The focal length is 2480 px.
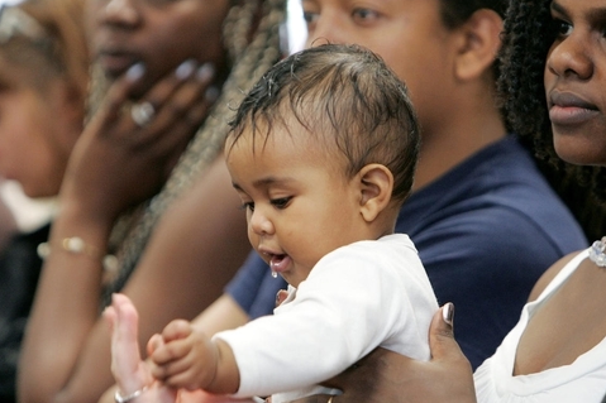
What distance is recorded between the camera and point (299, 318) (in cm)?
289

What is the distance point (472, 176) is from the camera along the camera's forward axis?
4.46 m

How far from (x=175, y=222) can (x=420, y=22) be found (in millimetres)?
959

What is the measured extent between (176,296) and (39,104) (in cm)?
214

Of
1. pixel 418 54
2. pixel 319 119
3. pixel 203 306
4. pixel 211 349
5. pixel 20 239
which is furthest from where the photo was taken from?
pixel 20 239

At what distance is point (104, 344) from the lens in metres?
5.33

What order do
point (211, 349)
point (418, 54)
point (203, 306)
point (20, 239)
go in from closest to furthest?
point (211, 349)
point (418, 54)
point (203, 306)
point (20, 239)

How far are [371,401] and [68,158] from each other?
429cm

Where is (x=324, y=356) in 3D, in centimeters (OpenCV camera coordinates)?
(3, 18, 289)

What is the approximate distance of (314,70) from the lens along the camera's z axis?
3.40 meters

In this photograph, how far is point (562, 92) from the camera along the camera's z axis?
3.56 meters

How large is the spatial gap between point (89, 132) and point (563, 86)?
8.97 feet

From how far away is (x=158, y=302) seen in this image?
207 inches

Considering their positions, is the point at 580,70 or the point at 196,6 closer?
the point at 580,70

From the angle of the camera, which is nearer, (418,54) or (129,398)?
(129,398)

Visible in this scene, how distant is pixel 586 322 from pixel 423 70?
1114 mm

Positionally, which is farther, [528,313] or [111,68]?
[111,68]

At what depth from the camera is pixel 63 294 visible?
5709 millimetres

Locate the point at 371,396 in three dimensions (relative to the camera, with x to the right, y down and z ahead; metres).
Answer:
(0.09, 0.26, 3.27)

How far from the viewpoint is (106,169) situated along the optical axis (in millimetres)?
6037

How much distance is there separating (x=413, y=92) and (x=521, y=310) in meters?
0.54

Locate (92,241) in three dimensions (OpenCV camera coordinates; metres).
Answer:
(-0.50, 0.10, 5.90)

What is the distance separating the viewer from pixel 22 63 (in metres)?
7.29
